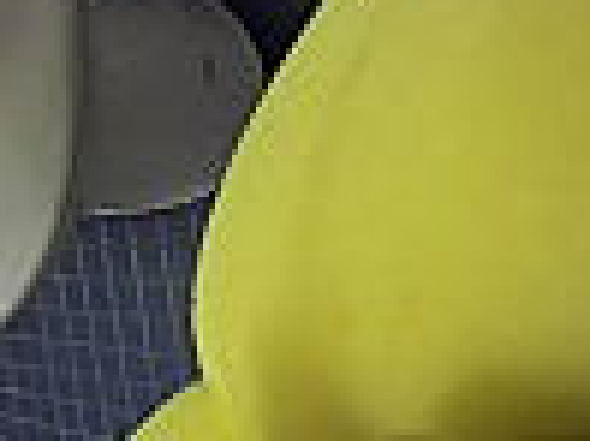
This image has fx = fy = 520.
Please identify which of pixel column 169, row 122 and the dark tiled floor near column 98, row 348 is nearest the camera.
pixel column 169, row 122
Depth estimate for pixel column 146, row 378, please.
76.5 cm
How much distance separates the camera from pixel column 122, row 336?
76.7 cm
